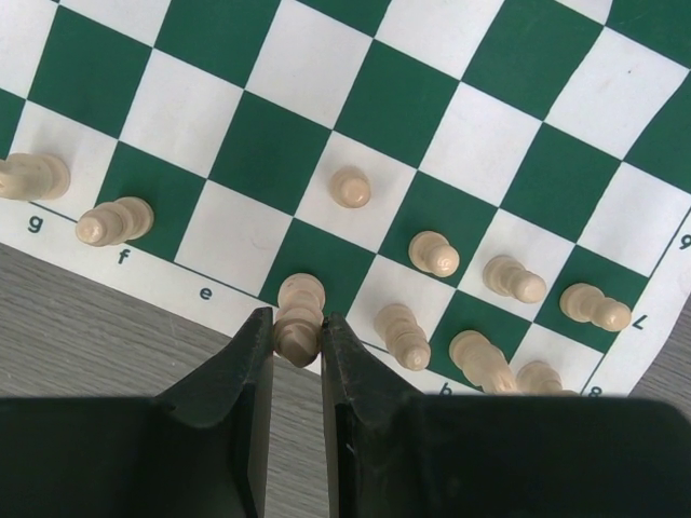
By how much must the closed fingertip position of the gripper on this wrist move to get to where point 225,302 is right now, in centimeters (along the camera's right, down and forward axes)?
(-3.4, -0.2, 4.2)

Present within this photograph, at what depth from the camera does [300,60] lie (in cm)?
17.6

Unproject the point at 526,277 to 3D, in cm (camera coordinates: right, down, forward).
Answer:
(6.5, 0.7, 17.5)

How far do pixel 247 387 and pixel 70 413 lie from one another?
0.171 ft

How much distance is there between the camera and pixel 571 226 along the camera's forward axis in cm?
19.9

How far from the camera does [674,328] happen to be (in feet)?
0.703

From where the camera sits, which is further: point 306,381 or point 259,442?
point 306,381

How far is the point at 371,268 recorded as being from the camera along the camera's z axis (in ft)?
0.636

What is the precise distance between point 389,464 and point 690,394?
237 millimetres

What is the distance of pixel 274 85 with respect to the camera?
0.578 ft

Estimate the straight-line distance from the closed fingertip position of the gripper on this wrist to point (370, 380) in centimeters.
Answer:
6.4

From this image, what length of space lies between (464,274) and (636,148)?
0.083 meters

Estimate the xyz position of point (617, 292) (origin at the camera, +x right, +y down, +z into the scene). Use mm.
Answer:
(115, 15, 207)

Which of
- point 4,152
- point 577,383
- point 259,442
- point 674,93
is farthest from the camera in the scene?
point 577,383

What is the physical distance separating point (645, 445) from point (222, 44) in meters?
0.179

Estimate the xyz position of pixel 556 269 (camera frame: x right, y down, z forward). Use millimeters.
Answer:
(87, 4, 202)

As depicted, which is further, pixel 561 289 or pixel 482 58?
pixel 561 289

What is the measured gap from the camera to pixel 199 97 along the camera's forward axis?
0.570ft

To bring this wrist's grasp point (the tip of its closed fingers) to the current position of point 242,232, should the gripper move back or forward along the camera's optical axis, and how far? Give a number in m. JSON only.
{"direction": "forward", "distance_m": 0.037}

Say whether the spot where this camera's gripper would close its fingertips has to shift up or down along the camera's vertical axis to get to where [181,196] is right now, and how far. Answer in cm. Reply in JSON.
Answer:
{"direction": "up", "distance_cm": 4.4}

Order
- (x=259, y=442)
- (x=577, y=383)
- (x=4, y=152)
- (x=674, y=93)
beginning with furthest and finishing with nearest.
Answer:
(x=577, y=383)
(x=674, y=93)
(x=4, y=152)
(x=259, y=442)

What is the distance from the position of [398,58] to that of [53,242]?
154 mm

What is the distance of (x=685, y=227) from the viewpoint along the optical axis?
0.205 m

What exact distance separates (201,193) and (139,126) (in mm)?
34

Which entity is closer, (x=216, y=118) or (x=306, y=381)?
(x=216, y=118)

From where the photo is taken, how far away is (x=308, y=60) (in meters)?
0.176

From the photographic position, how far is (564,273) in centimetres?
20.3
